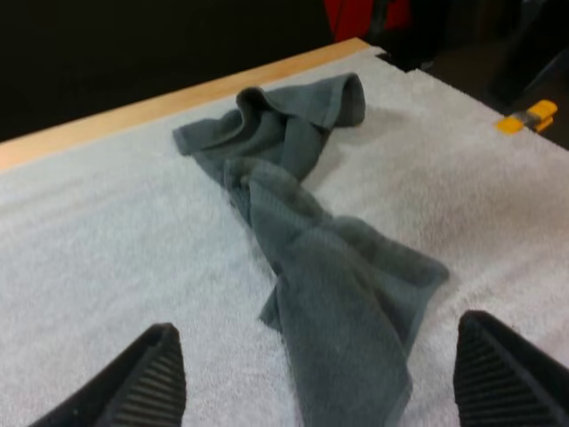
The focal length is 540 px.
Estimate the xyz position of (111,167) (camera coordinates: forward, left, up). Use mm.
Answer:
(630, 213, 65)

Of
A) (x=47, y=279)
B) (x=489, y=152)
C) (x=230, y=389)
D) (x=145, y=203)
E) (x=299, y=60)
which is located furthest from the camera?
(x=299, y=60)

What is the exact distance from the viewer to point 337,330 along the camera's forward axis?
1.541 feet

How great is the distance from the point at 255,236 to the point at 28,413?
240 mm

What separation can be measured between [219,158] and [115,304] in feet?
0.73

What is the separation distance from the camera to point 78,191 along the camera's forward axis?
0.60 meters

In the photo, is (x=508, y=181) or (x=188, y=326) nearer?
(x=188, y=326)

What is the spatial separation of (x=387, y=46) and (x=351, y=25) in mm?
161

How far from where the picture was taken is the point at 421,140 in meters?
0.70

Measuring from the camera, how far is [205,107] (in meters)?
0.73

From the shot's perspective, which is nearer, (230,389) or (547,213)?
(230,389)

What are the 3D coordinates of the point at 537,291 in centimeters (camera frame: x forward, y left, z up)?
(51.8, -22.9, -6.4)

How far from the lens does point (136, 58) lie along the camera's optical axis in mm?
869

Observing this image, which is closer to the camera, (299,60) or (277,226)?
(277,226)

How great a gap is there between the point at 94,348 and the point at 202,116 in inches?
14.31

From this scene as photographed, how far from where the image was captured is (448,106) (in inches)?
29.97

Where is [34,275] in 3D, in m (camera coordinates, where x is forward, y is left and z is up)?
(0.508, 0.244, -0.048)

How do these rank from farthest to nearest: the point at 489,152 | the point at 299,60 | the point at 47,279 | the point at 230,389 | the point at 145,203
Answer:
the point at 299,60 → the point at 489,152 → the point at 145,203 → the point at 47,279 → the point at 230,389

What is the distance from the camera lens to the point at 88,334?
0.47m

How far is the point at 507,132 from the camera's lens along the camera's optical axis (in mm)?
714

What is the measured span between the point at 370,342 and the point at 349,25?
736 millimetres

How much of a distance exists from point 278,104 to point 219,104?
9.3 centimetres

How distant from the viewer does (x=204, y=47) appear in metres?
0.91
